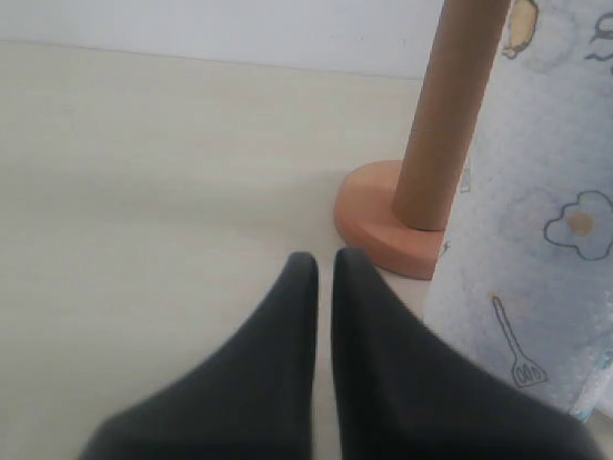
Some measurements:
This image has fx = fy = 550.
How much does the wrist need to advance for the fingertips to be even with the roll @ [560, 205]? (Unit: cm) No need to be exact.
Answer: 6 cm
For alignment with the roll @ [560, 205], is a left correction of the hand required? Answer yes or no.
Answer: no
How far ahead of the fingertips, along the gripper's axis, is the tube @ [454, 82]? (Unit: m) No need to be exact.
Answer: 0.25 m
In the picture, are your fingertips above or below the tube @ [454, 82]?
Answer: below
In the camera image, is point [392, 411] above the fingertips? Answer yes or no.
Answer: no
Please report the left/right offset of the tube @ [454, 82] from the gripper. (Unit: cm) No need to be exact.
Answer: right 8 cm
